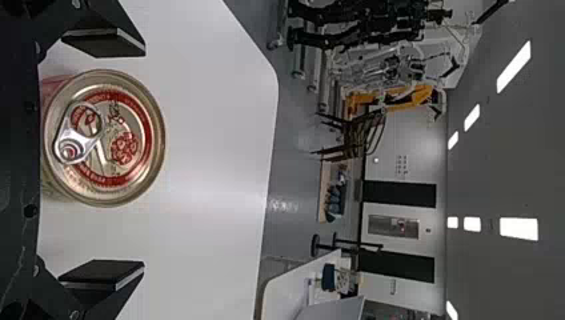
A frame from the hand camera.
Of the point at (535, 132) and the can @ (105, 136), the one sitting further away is the point at (535, 132).
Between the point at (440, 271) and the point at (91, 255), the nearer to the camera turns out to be the point at (91, 255).
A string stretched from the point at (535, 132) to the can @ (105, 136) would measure 5.07 m.
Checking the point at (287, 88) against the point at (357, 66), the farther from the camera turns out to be the point at (357, 66).
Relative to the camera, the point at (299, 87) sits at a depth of 3.44 m.
